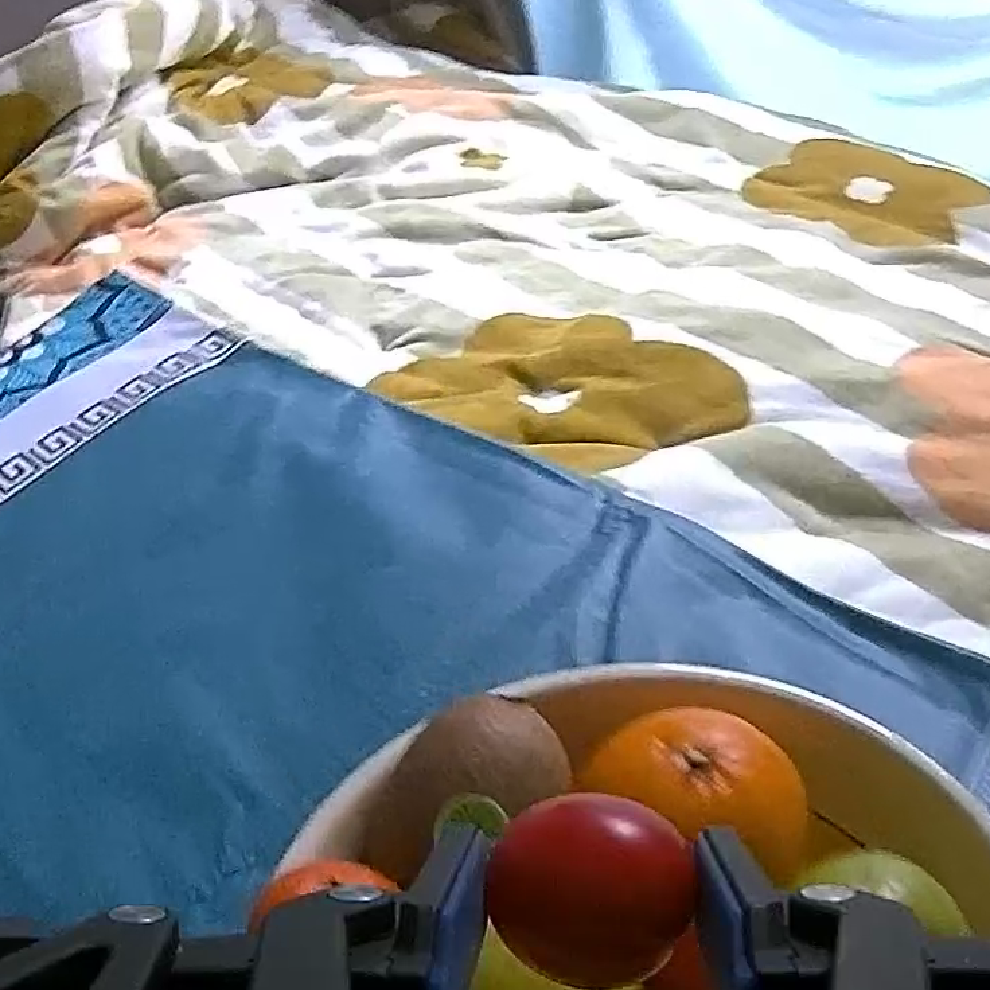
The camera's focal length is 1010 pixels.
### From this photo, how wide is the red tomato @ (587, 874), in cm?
2.8 centimeters

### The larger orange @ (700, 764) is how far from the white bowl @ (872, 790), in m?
0.062 meters

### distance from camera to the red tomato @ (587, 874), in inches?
5.2 inches

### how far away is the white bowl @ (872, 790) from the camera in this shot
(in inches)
10.6 inches

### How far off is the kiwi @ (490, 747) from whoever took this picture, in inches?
9.7 inches

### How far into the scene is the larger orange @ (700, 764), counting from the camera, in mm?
239 millimeters

